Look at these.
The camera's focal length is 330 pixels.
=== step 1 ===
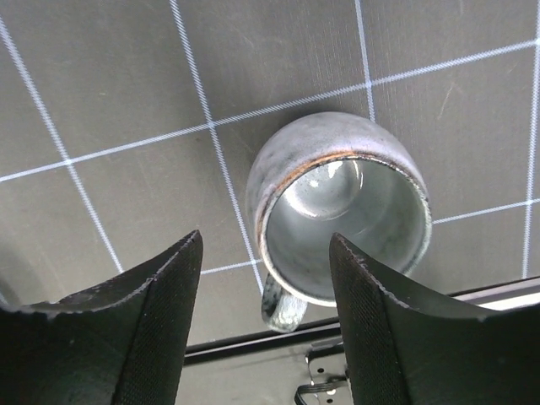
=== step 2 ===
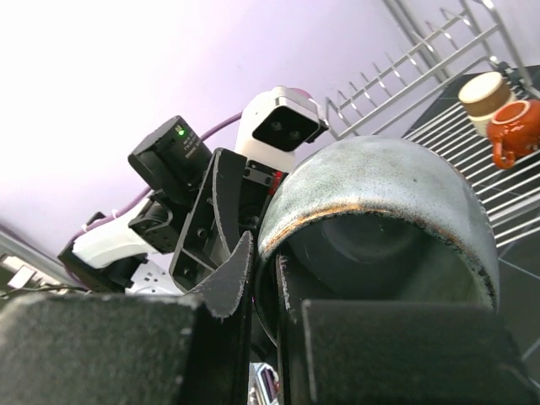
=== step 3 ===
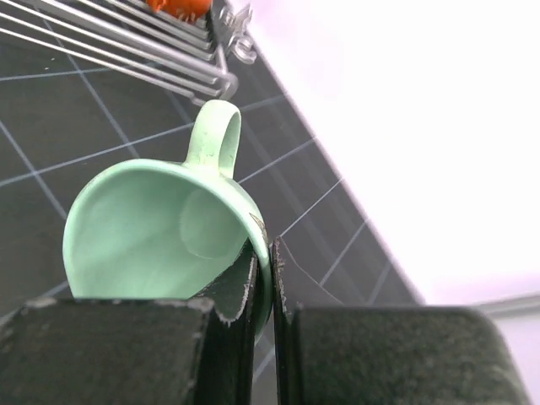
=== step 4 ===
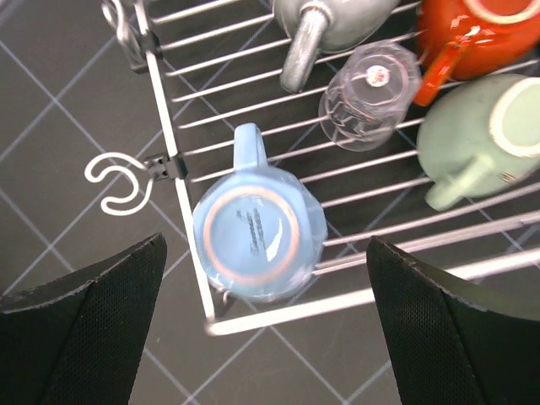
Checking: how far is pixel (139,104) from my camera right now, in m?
0.327 metres.

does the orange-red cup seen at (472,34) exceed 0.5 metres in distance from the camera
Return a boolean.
False

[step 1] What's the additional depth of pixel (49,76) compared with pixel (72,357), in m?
0.150 metres.

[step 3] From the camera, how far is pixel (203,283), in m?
0.177 metres.

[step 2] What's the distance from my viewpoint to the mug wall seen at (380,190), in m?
0.104 metres.

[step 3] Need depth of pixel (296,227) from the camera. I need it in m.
0.552 metres.

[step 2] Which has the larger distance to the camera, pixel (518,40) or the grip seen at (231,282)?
Pixel (518,40).

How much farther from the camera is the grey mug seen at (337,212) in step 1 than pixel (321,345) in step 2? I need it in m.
0.202 metres.

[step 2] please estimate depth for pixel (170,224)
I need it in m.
0.342 metres.

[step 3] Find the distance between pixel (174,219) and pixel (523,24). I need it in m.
0.602 metres.

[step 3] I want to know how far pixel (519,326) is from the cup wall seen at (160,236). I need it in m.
0.720 metres.

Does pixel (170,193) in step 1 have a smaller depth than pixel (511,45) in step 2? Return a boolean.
True

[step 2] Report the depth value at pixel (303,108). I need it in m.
0.250 metres.

